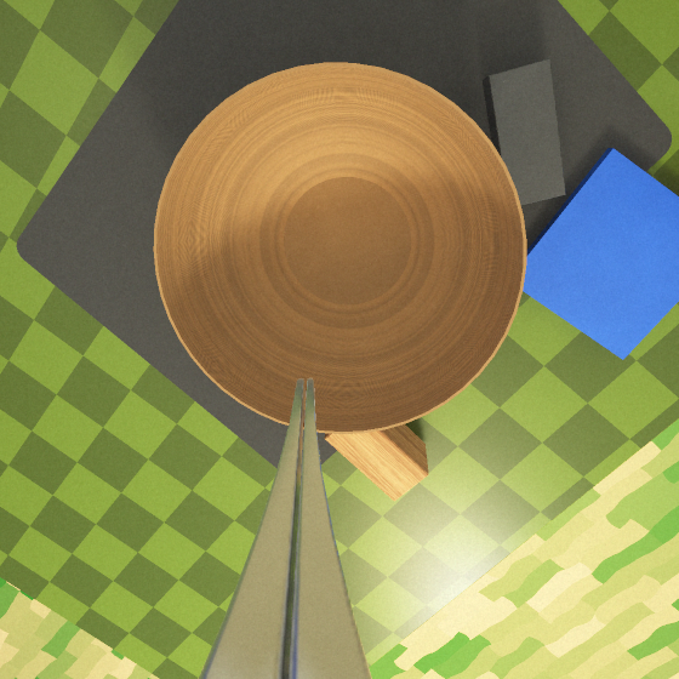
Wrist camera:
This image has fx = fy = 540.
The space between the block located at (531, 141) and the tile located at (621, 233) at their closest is 1.1 cm.
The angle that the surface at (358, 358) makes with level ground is 45°.
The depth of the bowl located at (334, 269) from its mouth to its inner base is 9.2 cm.
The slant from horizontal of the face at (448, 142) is 60°.
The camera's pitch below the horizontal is 70°.
